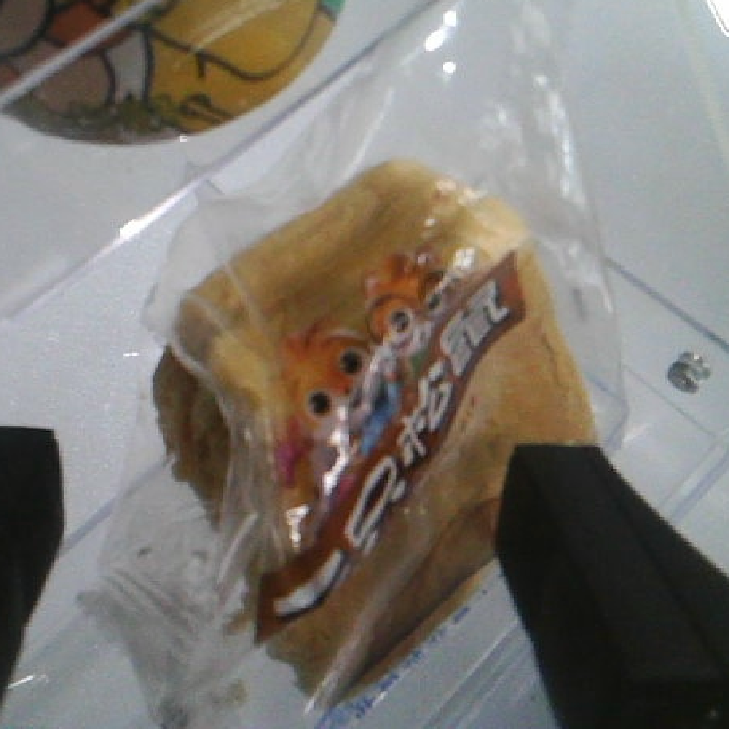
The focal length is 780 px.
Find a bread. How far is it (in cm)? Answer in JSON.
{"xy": [354, 377], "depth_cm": 11.5}
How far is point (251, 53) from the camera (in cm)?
11.0
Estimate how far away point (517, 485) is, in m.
0.105
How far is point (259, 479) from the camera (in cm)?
11.3
